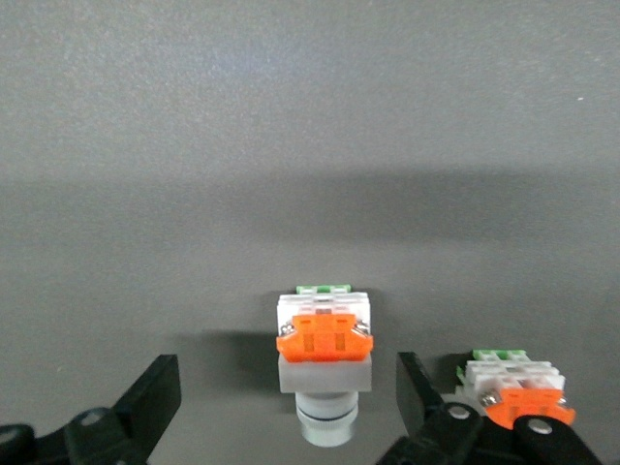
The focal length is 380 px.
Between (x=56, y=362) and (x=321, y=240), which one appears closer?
(x=321, y=240)

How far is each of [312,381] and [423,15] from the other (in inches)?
5.72

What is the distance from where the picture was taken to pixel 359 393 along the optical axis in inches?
7.22

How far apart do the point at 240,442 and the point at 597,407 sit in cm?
17.8

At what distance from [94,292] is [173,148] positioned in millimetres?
78

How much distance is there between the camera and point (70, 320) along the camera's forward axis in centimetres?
17.6

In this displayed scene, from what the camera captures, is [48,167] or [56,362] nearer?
[48,167]

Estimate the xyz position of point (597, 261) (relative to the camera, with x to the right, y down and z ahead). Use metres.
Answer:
(0.124, 0.011, 0.162)

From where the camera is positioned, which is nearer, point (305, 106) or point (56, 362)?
point (305, 106)

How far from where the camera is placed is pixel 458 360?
177 millimetres

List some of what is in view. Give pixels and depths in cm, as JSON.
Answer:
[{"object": "white button", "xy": [324, 360], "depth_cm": 14.5}]

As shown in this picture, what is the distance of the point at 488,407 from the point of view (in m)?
0.152

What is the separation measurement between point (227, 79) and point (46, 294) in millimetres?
129

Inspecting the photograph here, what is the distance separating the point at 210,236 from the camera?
0.536 feet

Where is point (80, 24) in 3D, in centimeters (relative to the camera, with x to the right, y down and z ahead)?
(-8.9, -8.1, 14.2)

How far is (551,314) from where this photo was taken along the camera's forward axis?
16.9 cm

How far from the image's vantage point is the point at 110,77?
14.7 cm

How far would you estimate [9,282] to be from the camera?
6.75 inches
